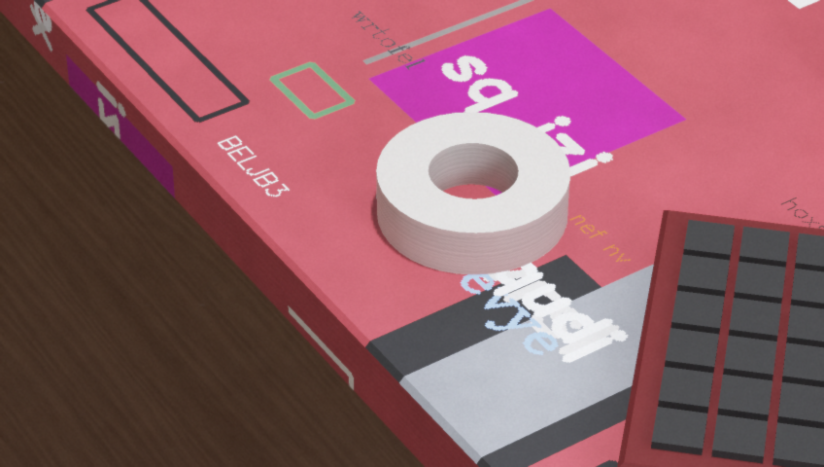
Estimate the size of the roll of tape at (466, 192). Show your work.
Actual span ≈ 6.7 cm
Edge pixels: (377, 188), (568, 198)
Span in the image = √((568 - 377)² + (198 - 188)²) = 191 px
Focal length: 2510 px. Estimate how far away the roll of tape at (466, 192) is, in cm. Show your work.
Depth = focal length · actual span / span in the image = 2510 · 6.7 / 191 = 88.0 cm
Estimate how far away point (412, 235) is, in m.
0.869
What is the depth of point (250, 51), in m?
0.972
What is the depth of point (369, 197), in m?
0.903
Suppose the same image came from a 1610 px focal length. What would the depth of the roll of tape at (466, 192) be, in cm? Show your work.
Depth = focal length · actual span / span in the image = 1610 · 6.7 / 191 = 56.5 cm
